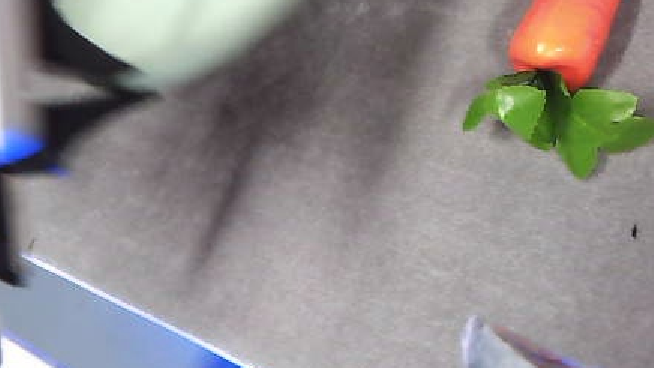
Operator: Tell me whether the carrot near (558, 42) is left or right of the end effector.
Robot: For the carrot near (558, 42), it's right.
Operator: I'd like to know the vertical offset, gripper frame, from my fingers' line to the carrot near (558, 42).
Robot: Estimate: 2.9 cm up.
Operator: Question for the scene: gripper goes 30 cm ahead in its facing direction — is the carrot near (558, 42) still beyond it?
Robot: No.
